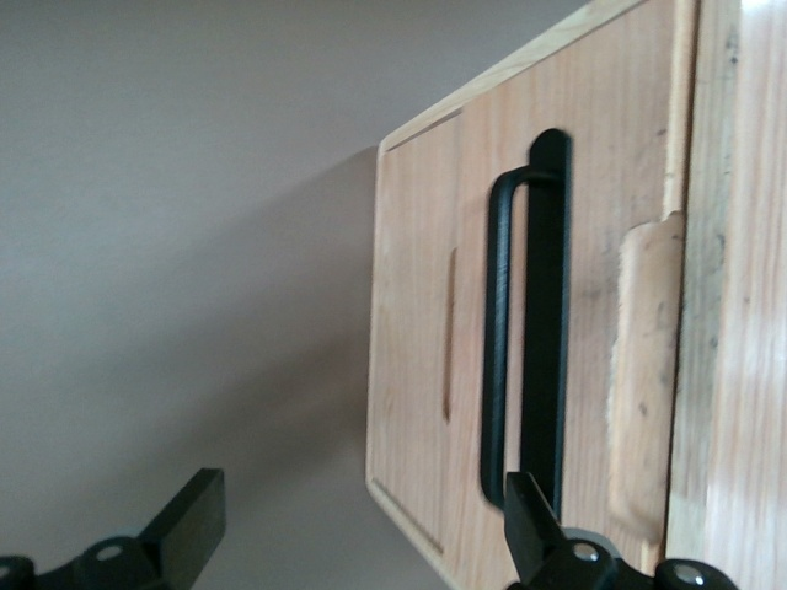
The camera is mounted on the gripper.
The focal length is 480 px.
Give a pixel on the handle, and its distance along the optical axis in inches.
[530, 318], 9 inches
